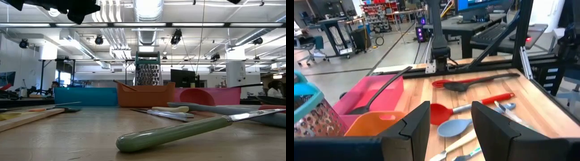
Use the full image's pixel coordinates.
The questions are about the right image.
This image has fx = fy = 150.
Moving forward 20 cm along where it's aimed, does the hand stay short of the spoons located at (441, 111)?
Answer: yes
